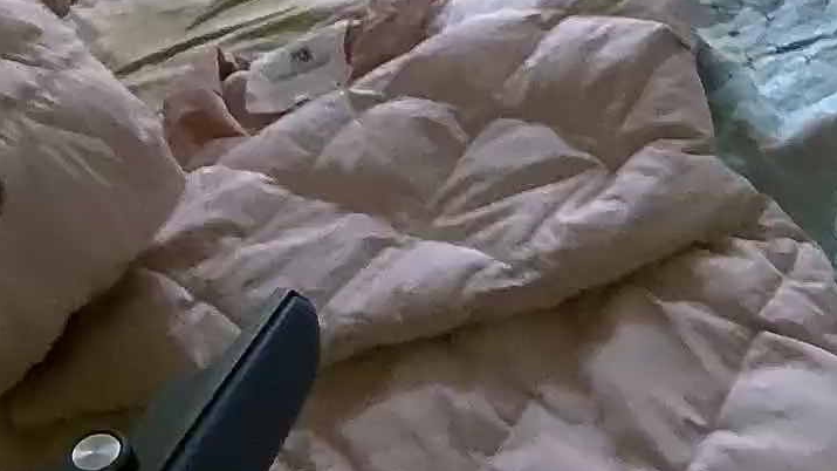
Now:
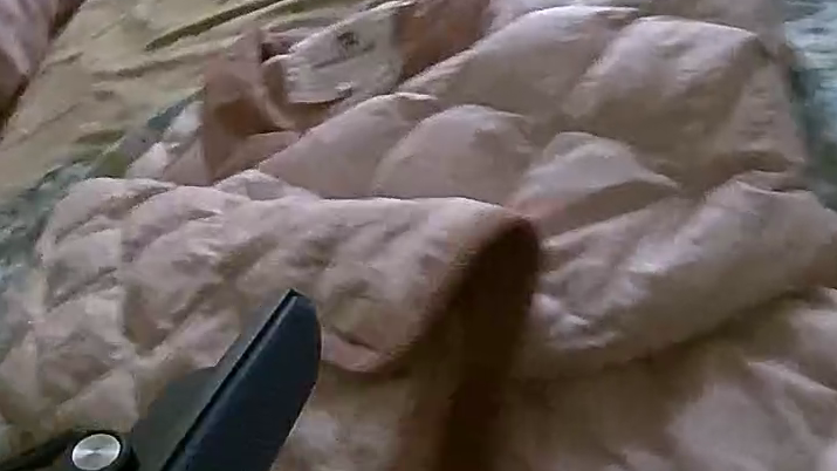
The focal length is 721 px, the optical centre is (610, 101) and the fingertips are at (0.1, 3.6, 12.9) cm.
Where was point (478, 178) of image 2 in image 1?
[418, 162]
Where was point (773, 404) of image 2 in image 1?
[682, 339]
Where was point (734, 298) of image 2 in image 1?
[644, 246]
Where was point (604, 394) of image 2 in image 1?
[524, 339]
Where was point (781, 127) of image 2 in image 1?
[691, 103]
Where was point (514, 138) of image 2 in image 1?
[451, 127]
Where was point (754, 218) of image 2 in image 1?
[663, 176]
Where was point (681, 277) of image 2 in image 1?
[596, 225]
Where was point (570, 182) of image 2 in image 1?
[501, 161]
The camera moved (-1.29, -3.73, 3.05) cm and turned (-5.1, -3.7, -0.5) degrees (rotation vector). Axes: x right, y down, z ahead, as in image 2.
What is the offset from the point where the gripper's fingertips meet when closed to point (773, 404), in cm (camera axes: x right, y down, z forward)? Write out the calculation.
In image 1: (682, 339)
Lens distortion: too large to triangulate
Estimated depth ≈ 21.6 cm
Right of the camera ≈ 5.3 cm
Down from the camera ≈ 9.9 cm
Offset = (right, down, depth) - fingertips = (5.3, 9.9, 21.6) - (0.1, 3.6, 12.9) = (5.2, 6.3, 8.7) cm
Between the fingers? no
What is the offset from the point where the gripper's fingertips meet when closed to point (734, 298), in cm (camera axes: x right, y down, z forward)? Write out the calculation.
In image 1: (644, 246)
Lens distortion: small
Corrected for the turn = (644, 246) rotated by (5.1, 3.7, 0.5) degrees = (689, 181)
Disparity in y = 181 - 298 = -117 px
Pixels from centre = 181 - 101 = 80 px
Depth = (focal length * move down - pixels from centre * move ahead) / disparity = (721 * (-3.73) - 80 * 3.05) / (-117) = (-2689.33 - 244) / (-117) = -2933.33 / (-117) = 25.1 cm
Right of the camera ≈ 4.5 cm
Down from the camera ≈ 7.1 cm
Offset = (right, down, depth) - fingertips = (4.5, 7.1, 25.1) - (0.1, 3.6, 12.9) = (4.4, 3.5, 12.2) cm
Between the fingers? no
